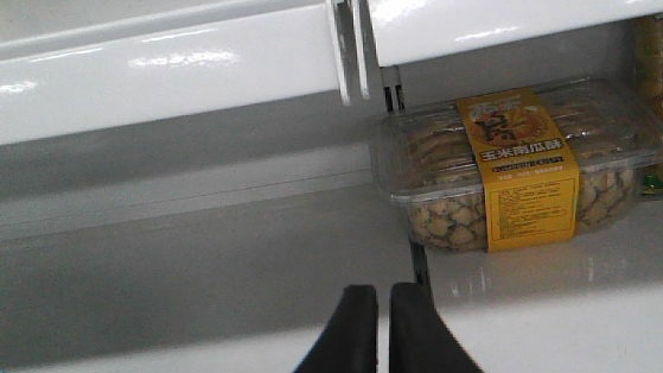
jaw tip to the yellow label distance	14.4 inches
